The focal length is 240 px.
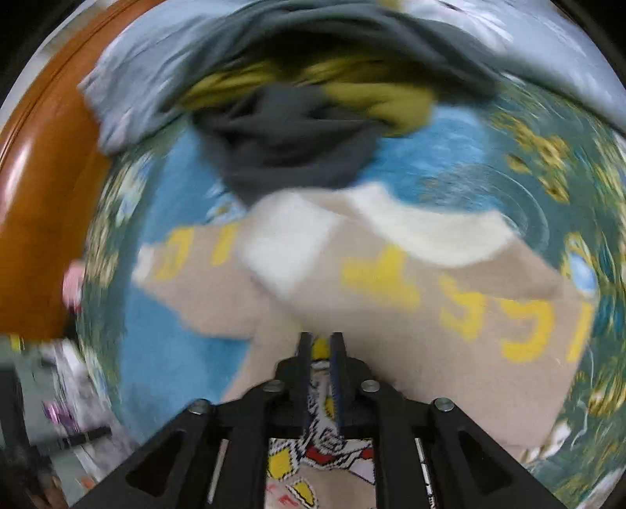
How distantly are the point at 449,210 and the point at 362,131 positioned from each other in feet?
0.39

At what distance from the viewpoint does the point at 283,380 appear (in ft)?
0.28

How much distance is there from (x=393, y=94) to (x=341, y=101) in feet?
0.21

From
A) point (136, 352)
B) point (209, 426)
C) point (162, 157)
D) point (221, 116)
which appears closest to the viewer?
point (209, 426)

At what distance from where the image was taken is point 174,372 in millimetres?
270

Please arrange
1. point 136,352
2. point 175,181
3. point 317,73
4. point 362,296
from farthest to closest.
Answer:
point 175,181
point 136,352
point 317,73
point 362,296

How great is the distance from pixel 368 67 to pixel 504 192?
199 millimetres

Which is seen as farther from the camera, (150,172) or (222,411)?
(150,172)

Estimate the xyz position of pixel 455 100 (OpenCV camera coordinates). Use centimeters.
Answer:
(18.4, -23.0, 22.0)

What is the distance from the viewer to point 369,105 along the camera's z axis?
0.21 meters

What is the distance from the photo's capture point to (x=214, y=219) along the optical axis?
299 millimetres

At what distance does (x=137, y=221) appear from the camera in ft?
1.22

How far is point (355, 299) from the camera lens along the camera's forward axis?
16.1cm

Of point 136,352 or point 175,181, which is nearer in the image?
point 136,352

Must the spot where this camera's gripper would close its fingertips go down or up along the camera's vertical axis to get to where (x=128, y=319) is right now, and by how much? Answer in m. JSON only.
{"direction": "down", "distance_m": 0.048}

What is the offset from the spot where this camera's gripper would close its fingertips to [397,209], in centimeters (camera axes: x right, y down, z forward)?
(7.5, -9.7, 8.7)

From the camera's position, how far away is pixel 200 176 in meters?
0.33

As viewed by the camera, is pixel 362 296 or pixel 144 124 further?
pixel 144 124

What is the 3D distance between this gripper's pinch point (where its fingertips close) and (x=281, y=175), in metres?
0.17

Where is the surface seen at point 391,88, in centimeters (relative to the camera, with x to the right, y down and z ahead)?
(8.4, -21.2, 20.8)

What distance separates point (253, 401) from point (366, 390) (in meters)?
0.04

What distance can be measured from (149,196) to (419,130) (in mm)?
480

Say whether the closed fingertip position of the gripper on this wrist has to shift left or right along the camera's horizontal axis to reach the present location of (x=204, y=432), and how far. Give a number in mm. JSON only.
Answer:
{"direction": "left", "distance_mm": 35}

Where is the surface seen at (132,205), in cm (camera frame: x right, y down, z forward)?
(-40.5, -14.6, 39.7)

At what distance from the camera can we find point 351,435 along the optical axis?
63 millimetres

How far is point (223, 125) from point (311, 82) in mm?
111

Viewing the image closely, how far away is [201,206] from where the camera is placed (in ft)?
1.03
